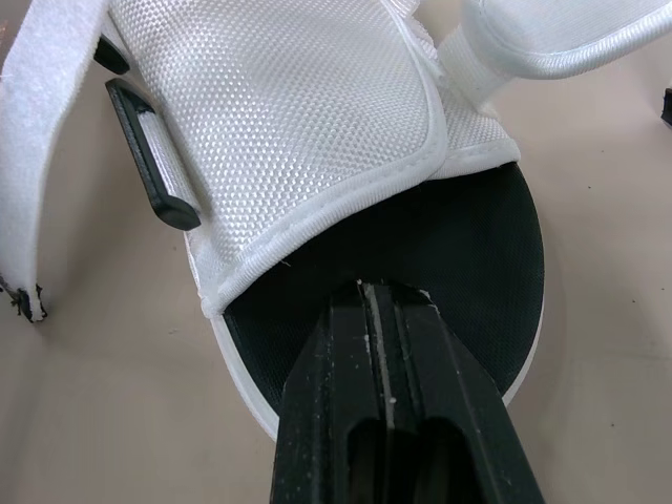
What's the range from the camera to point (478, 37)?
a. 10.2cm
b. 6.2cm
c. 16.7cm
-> a
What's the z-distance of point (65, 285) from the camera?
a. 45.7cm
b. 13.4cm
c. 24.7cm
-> b
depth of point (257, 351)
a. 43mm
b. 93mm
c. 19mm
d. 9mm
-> b
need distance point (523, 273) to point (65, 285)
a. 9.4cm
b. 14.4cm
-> b
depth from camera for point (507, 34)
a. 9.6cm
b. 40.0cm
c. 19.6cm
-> a
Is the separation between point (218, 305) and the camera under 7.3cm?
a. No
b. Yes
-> a
